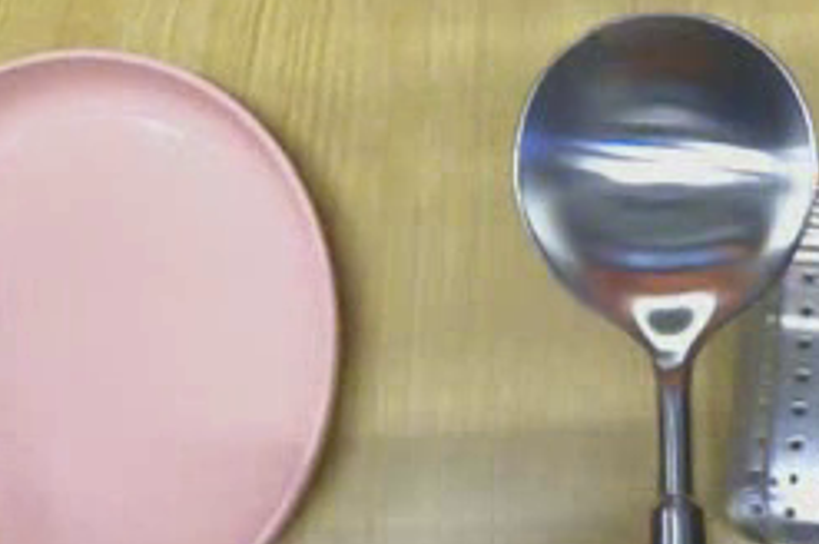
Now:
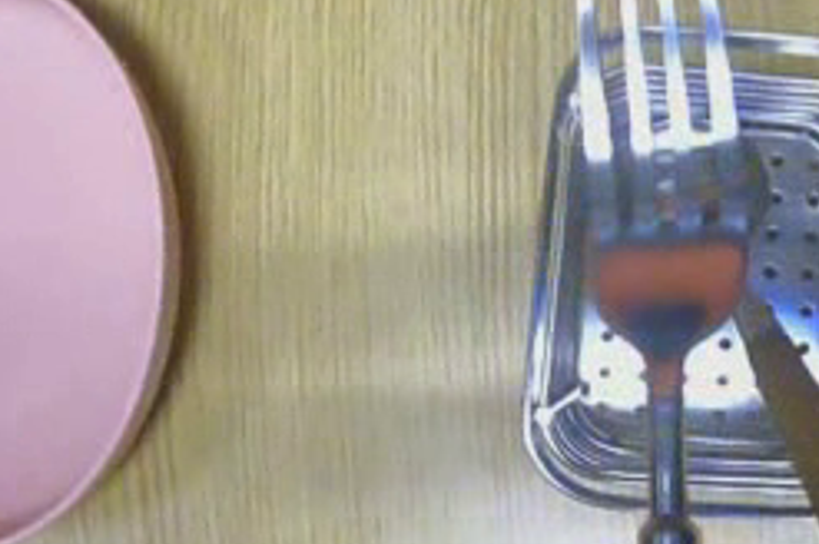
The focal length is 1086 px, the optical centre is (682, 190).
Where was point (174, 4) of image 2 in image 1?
[328, 120]
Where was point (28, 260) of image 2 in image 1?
[163, 354]
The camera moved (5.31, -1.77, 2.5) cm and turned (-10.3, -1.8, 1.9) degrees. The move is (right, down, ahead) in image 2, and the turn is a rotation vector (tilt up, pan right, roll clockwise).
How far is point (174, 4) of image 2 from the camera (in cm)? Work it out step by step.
In image 1: (328, 120)
Lens distortion: too large to triangulate
Depth: about 31.5 cm
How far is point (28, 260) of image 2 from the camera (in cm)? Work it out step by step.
In image 1: (163, 354)
Lens distortion: too large to triangulate
Depth: about 29.7 cm
